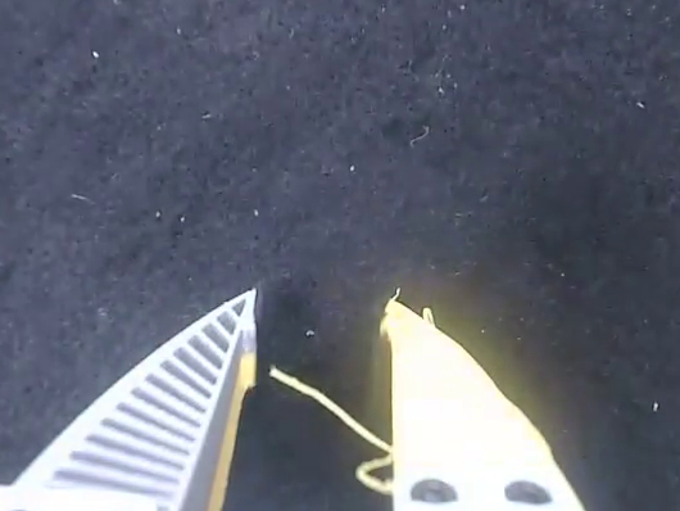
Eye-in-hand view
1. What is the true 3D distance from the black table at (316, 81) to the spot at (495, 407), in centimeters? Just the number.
8.3
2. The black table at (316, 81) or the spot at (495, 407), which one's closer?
spot at (495, 407)
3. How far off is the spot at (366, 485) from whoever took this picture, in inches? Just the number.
5.4
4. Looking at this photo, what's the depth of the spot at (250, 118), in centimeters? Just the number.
13.4
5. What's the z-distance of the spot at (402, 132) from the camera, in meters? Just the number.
0.139
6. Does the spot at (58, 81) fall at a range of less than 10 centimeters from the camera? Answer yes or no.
No.
